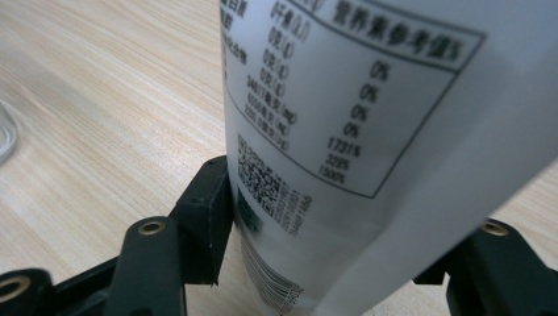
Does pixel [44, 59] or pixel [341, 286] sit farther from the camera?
It would be pixel [44, 59].

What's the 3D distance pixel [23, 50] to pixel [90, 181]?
Estimated: 12.6 cm.

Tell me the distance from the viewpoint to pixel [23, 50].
I'd estimate 19.1 cm.

